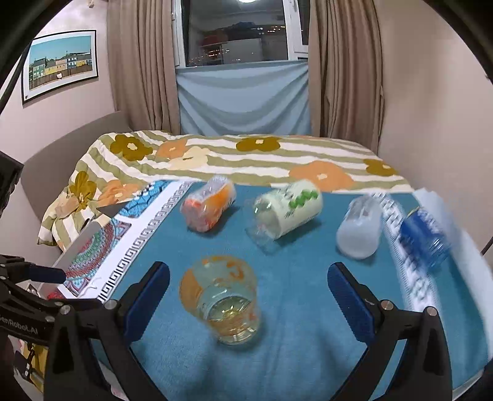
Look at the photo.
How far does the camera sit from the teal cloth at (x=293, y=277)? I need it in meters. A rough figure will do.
Looks like 0.22 meters.
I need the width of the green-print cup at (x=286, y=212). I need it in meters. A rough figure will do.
It measures about 0.06 meters.
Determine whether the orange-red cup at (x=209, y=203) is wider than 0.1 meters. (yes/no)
No.
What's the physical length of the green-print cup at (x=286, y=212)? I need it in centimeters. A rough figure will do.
10 centimeters, roughly.
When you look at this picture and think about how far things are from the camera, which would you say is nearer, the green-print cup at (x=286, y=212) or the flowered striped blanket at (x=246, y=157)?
The green-print cup is in front.
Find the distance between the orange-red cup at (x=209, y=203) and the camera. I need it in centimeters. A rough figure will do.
It's roughly 27 centimeters from the lens.
